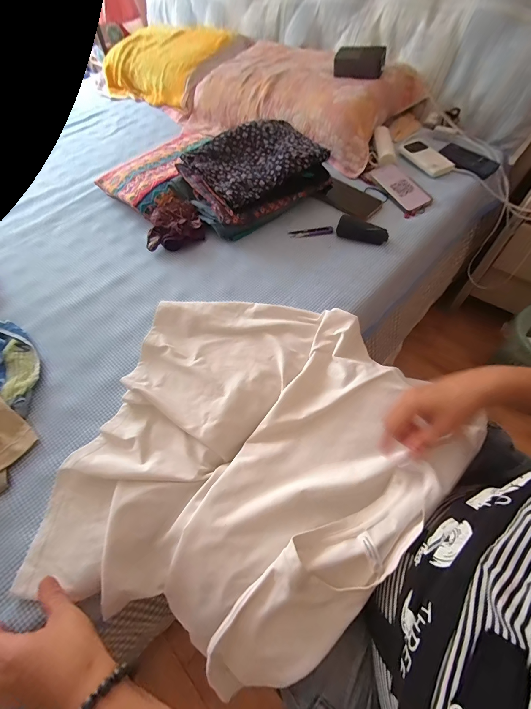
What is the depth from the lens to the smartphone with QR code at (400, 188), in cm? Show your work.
Edges: (378, 166), (421, 209)
Physical size across the view: about 15.2 cm
Size in the image = sqrt((421 - 378)^2 + (209 - 166)^2) = 61 px
Focal length: about 290 px
Depth = focal length * physical size / size in the image = 290 * 15.2 / 61 = 72.3 cm
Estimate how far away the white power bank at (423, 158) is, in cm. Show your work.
Edges: (405, 143), (447, 173)
Physical size across the view: about 13.8 cm
Size in the image = sqrt((447 - 405)^2 + (173 - 143)^2) = 52 px
Depth = focal length * physical size / size in the image = 290 * 13.8 / 52 = 77.0 cm
